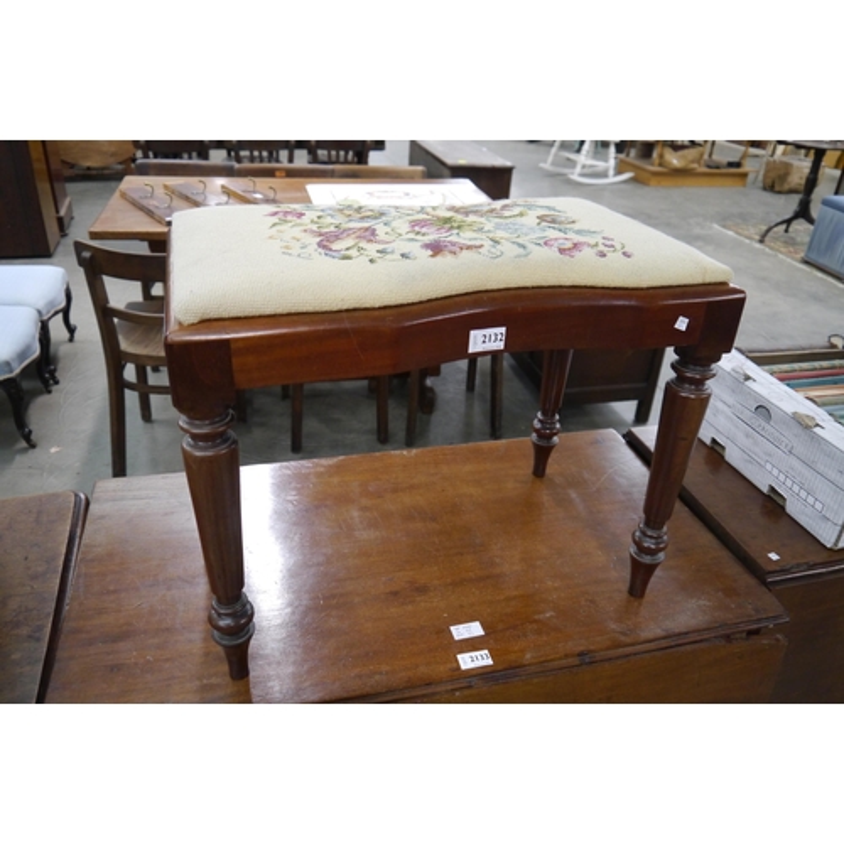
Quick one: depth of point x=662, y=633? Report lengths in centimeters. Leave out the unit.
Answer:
120.7
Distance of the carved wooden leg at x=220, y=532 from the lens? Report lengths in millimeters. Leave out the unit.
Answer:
1010
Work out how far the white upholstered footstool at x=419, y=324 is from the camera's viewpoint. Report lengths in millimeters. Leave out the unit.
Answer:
986
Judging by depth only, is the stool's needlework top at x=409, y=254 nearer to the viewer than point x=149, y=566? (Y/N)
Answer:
Y
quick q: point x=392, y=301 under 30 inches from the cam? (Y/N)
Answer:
N
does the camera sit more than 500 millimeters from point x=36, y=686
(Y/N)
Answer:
Y
